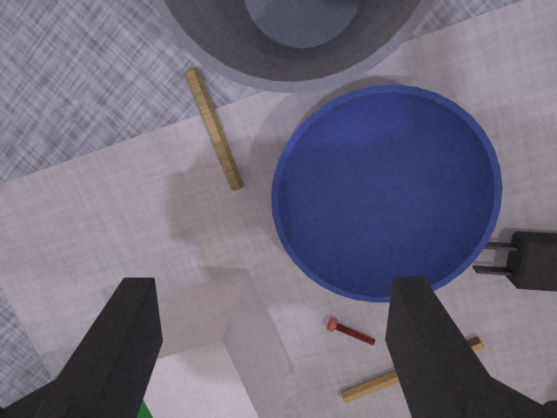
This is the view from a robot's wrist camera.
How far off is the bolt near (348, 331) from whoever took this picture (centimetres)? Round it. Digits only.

23

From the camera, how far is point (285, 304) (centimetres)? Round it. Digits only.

24

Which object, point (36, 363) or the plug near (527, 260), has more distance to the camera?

point (36, 363)

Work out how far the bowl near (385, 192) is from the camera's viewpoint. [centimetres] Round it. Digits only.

21

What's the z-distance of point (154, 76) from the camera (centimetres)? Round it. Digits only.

21

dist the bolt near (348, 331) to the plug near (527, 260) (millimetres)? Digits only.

93

